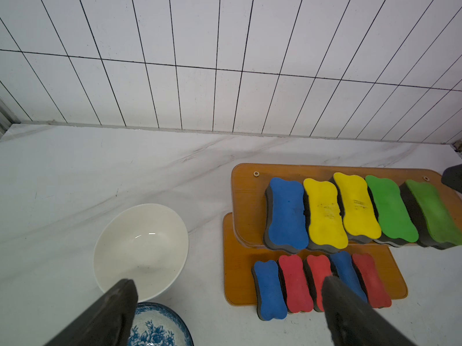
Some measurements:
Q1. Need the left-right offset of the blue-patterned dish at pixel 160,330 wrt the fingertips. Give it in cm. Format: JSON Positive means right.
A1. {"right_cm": -7.8}

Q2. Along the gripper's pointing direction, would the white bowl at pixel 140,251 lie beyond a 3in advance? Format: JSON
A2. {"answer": true}

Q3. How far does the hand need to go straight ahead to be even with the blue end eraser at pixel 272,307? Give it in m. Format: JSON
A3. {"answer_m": 0.093}

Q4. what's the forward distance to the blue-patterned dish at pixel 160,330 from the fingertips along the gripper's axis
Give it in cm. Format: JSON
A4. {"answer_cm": 7.2}

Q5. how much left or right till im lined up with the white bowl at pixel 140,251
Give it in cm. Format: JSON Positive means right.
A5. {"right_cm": -12.5}

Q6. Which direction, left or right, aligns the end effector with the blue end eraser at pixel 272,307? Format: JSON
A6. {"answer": "right"}

